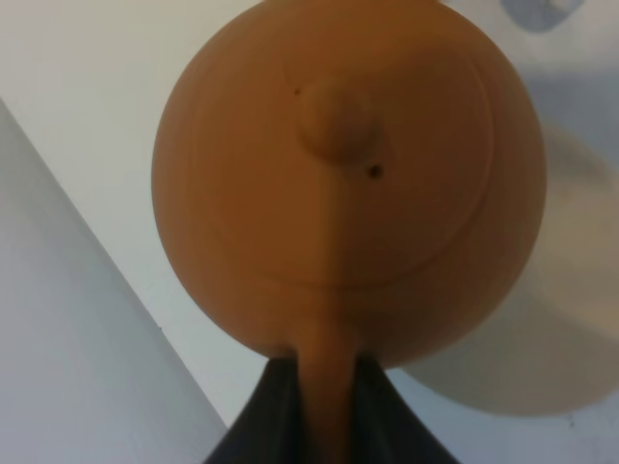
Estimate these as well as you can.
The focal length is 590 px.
Can you tell me which is farther away, the point at (535, 330) or the point at (186, 20)? Answer: the point at (186, 20)
What's the 3D distance the point at (186, 20) to the point at (158, 275)? Answer: approx. 139 millimeters
How far into the scene is the point at (72, 100), counting from the camera? Answer: approx. 292 millimeters
What's the depth of the point at (38, 286) in this frame? Answer: approx. 337 millimeters
What is the direct line distance between the point at (72, 100) and the point at (38, 286)? Answer: approx. 113 millimeters
What's the distance from my viewpoint to the point at (158, 275)? Answer: approx. 313 millimeters
At what distance from the camera does the point at (103, 198) appear? Answer: approx. 312 millimeters
